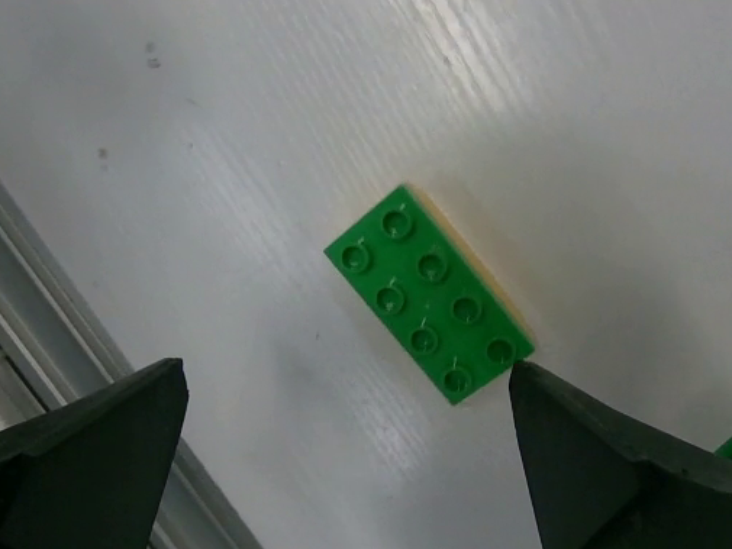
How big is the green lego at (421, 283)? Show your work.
Actual span ≈ 6.2 cm
Edge pixels: (365, 215), (496, 374)
Apparent span = √((496 − 365)² + (374 − 215)²) = 206 px
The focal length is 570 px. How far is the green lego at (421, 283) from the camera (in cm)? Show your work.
Distance from the camera = focal length × actual span / apparent span = 570 × 6.2 / 206 = 17.2 cm
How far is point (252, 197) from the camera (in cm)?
20.1
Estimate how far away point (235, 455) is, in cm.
23.2
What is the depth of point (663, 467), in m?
0.079
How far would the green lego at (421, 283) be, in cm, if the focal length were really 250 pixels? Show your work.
Distance from the camera = focal length × actual span / apparent span = 250 × 6.2 / 206 = 7.5 cm
